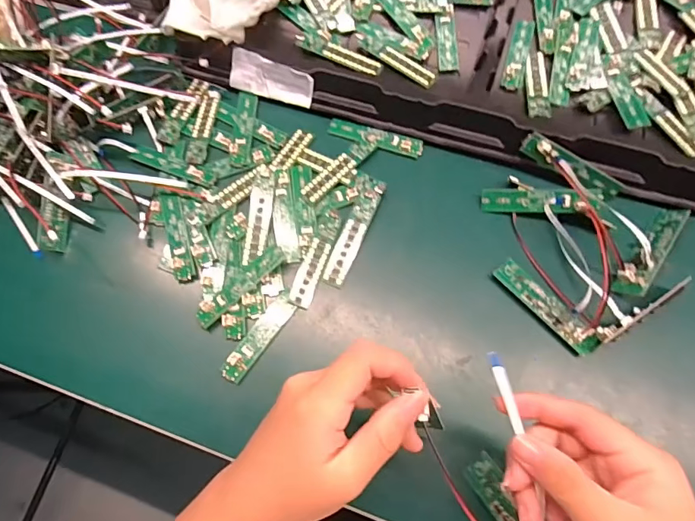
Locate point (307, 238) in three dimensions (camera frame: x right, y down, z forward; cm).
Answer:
(-3.3, -1.8, 35.2)

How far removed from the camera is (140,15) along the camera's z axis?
43.2 centimetres

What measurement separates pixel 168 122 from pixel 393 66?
0.211 m

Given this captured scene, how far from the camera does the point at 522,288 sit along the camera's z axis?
1.139 feet

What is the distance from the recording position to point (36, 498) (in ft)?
2.647

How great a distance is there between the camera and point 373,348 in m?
0.210

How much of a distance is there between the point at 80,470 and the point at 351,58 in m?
0.995

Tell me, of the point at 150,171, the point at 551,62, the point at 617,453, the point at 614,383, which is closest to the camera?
the point at 617,453

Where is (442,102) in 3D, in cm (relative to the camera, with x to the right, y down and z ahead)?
(7.6, -12.9, 37.1)

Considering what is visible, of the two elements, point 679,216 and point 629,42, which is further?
point 629,42

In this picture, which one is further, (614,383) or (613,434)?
(614,383)

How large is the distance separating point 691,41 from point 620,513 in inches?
16.14

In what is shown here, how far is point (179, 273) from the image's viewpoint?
342 mm

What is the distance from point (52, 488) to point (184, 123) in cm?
85.8

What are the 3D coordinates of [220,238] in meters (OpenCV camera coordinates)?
(-0.105, -0.018, 0.356)

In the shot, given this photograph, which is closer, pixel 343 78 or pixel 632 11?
pixel 343 78

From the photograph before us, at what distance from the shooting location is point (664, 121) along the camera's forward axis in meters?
0.387

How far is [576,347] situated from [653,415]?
63 mm

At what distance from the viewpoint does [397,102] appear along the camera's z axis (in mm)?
381

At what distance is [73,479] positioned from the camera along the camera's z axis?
0.901 m

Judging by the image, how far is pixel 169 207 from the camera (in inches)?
14.13

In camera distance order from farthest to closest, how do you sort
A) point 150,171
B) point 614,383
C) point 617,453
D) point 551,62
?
point 551,62, point 150,171, point 614,383, point 617,453

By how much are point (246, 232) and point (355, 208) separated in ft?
0.298
